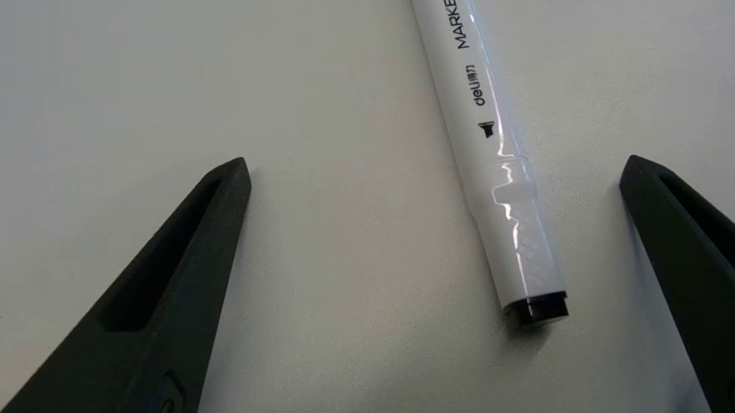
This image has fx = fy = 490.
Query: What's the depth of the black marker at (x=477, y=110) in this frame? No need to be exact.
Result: About 12 cm.
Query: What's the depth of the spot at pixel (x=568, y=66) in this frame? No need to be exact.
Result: About 14 cm.
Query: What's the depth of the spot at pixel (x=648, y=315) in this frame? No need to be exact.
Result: About 11 cm.
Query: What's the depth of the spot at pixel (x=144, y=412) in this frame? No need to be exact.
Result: About 7 cm.
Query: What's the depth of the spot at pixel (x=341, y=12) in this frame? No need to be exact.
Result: About 15 cm.
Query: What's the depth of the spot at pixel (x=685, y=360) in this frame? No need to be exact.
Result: About 10 cm.
